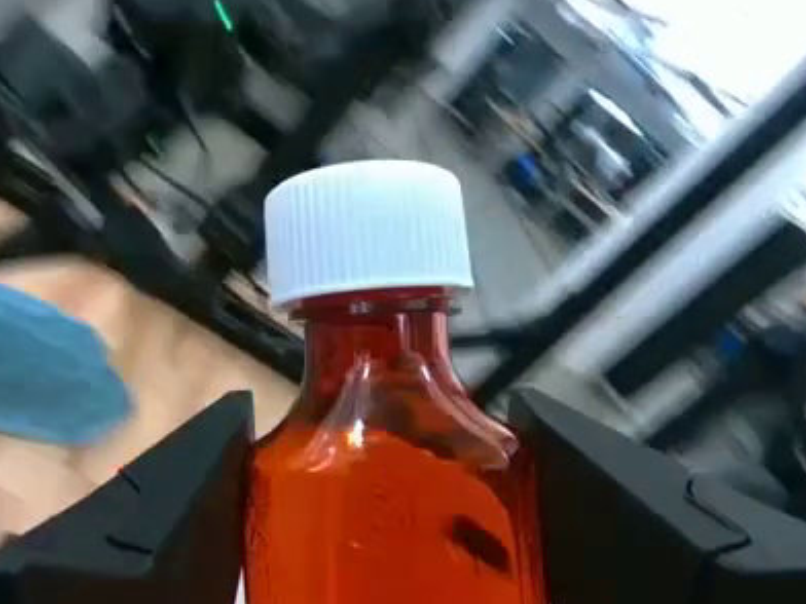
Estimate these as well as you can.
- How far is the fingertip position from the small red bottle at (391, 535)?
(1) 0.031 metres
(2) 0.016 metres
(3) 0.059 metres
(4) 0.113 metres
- 1
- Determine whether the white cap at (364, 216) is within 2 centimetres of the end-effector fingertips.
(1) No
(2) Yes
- 1
